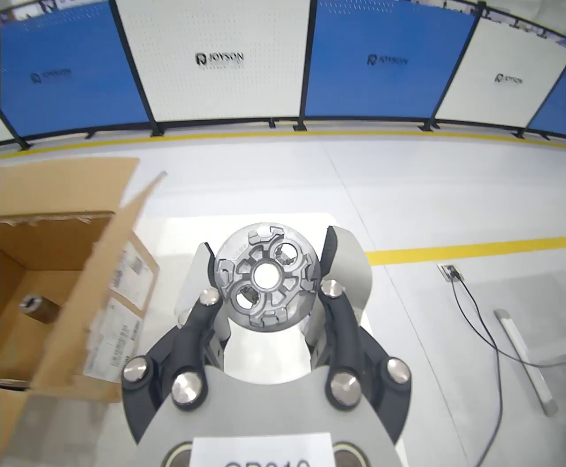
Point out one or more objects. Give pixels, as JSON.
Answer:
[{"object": "round grey metal disc", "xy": [267, 276]}, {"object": "cylinder", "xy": [32, 304]}]

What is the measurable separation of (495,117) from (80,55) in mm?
4489

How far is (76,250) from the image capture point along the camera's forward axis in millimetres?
359

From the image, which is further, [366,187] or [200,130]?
[200,130]

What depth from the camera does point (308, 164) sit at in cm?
183.1

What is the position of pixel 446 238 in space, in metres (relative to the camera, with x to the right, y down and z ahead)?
(1.099, 0.021, 1.343)

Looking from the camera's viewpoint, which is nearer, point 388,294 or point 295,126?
point 388,294

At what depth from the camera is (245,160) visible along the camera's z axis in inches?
72.54

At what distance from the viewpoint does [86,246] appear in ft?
1.160

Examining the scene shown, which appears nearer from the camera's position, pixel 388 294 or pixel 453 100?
pixel 388 294

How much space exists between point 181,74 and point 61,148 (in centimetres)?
140.0

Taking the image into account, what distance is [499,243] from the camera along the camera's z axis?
1316 millimetres

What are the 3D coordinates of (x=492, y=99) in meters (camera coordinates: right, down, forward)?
(2.563, -1.618, 2.257)

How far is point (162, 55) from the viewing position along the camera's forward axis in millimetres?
1710

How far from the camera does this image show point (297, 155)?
1.915 metres

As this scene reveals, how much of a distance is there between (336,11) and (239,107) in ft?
3.827

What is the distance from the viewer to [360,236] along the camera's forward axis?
1.334 meters

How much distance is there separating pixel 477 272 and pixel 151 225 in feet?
5.324
